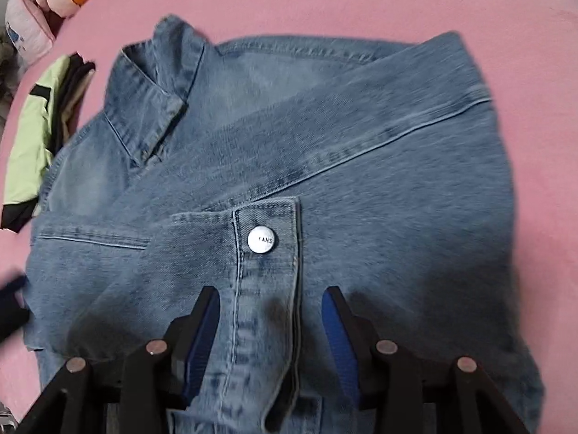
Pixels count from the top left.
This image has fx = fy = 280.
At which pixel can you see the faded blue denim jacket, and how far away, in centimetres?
[351, 160], 16.7 centimeters
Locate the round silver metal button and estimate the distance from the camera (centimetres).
[261, 240], 17.4 centimeters
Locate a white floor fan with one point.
I can't spot any white floor fan.
